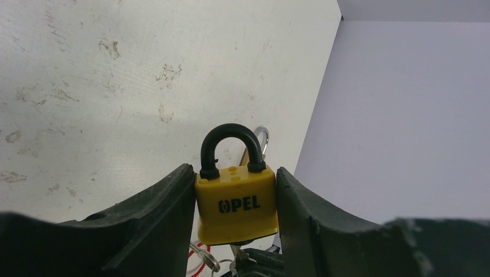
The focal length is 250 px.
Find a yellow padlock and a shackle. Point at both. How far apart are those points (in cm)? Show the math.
Yellow padlock: at (235, 188), depth ≈ 12.7 cm
Shackle: at (230, 130), depth ≈ 13.3 cm
Difference across the image ≈ 3.0 cm
Depth difference = 13.3 − 12.7 = 0.6 cm
Straight-line distance = √(difference across the image² + depth difference²) = √(3.0² + 0.6²) = 3.1 cm
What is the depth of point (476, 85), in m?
0.59
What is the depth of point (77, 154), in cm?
22.8
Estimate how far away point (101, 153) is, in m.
0.25
